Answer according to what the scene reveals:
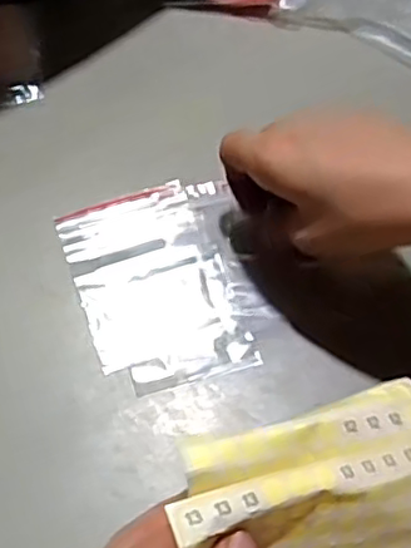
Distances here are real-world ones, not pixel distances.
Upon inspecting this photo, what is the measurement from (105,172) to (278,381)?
175 millimetres

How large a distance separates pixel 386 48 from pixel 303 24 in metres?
0.06

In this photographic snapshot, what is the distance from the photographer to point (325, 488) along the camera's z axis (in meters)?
0.30

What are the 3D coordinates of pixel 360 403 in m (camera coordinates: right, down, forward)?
(0.069, 0.058, 0.336)

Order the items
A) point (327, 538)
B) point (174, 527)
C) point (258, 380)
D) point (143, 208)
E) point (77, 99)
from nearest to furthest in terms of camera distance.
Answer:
point (174, 527) < point (327, 538) < point (258, 380) < point (143, 208) < point (77, 99)

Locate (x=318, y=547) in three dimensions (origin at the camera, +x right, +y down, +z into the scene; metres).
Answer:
(0.046, 0.113, 0.311)

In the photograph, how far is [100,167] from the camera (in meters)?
0.46

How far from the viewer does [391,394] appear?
0.34 metres

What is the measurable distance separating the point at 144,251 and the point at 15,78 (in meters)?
0.17

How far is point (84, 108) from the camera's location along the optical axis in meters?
0.49

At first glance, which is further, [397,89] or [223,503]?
[397,89]

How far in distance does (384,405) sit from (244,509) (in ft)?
0.30

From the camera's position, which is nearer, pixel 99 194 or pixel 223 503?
pixel 223 503

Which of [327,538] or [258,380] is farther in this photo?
[258,380]

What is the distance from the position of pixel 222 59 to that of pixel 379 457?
303 mm

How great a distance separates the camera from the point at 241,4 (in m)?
0.53

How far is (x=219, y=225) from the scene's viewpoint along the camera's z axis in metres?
0.43

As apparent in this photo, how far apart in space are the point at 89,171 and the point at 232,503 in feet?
0.81

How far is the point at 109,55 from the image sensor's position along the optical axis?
20.42 inches

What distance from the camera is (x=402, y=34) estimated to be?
51.7 centimetres

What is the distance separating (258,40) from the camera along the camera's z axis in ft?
1.70

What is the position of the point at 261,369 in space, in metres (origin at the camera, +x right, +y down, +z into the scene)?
(0.029, 0.050, 0.387)

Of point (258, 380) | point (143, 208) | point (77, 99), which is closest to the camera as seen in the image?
point (258, 380)
